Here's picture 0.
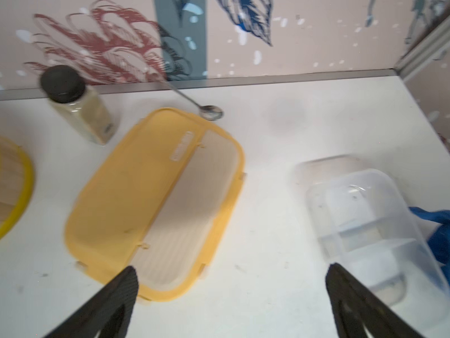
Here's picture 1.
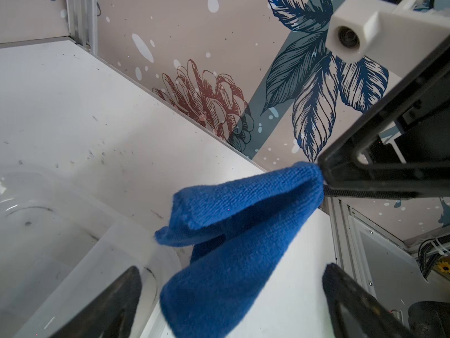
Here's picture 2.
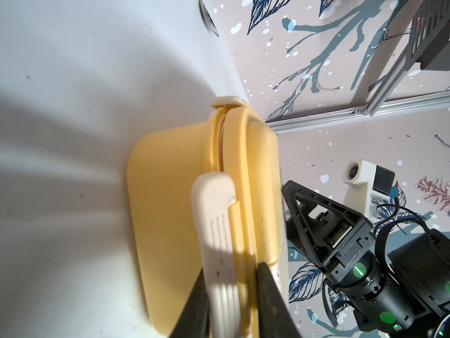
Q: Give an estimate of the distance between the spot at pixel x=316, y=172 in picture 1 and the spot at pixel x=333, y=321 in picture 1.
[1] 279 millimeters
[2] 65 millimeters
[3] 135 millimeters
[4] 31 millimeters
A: [2] 65 millimeters
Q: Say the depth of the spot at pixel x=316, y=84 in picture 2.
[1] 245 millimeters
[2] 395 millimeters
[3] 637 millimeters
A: [3] 637 millimeters
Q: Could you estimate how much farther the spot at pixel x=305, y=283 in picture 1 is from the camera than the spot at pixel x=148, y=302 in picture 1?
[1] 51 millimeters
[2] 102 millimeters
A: [2] 102 millimeters
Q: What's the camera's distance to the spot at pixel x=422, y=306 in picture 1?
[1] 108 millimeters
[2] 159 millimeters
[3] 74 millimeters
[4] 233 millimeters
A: [4] 233 millimeters
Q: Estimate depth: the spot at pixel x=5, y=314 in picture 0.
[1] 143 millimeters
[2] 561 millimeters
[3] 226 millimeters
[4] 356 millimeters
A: [3] 226 millimeters
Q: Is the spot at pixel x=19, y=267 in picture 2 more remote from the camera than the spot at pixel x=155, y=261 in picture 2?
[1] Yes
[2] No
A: [2] No
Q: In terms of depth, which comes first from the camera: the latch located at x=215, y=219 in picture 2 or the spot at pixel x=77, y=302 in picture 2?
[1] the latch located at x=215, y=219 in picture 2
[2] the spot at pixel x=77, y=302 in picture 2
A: [1] the latch located at x=215, y=219 in picture 2
